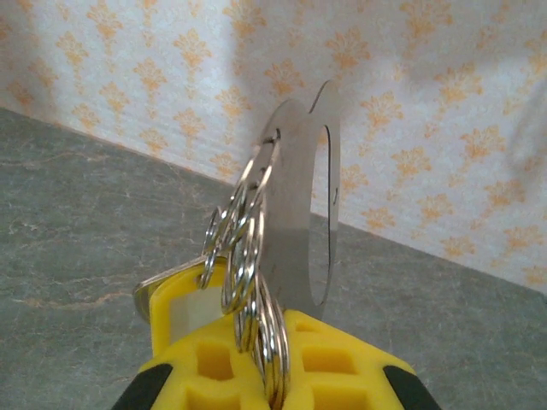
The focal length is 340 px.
how far the surface at 310,84 from the surface at 189,174
Answer: 0.283 meters
How much is the distance from the surface at 132,218 to the surface at 181,98?
Answer: 0.208 meters
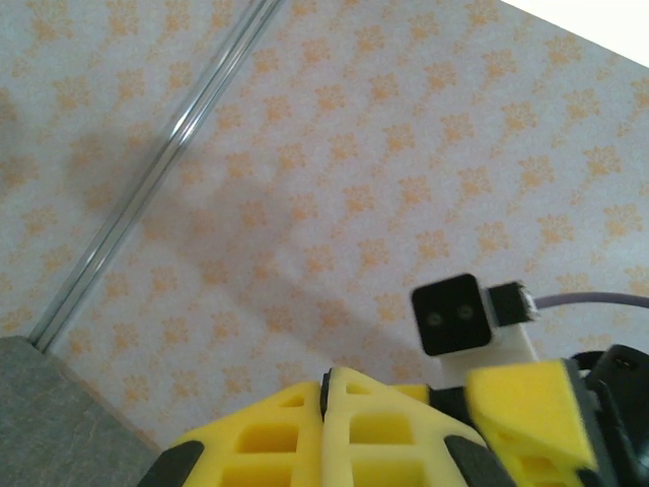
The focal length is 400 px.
how far the surface at 359,89 from the surface at 56,47
Answer: 0.443 meters
How much is the distance from the surface at 40,297 to the surface at 214,159?
Answer: 0.384 meters
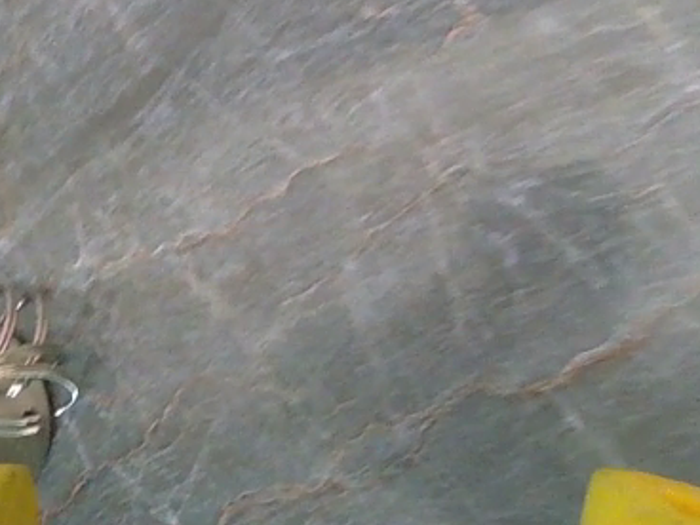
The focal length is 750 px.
how far the surface at 269,341 from the surface at 527,134
Answer: 0.063 meters
How much is the distance from the surface at 653,362 to the surface at 221,242?
Answer: 0.083 meters
